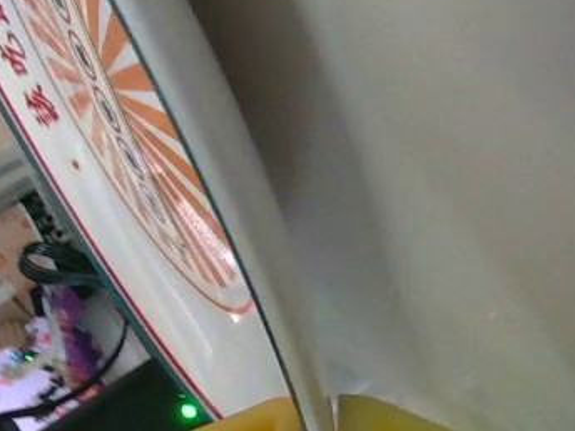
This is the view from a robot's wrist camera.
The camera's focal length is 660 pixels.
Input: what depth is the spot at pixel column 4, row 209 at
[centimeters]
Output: 56.8 cm
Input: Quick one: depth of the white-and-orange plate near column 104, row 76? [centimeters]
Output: 12.7 cm
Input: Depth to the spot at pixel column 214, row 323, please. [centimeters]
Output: 15.7 cm
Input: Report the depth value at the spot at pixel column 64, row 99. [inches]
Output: 7.1 in
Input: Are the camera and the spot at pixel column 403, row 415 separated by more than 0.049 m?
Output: Yep
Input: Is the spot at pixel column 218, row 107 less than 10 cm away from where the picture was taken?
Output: Yep
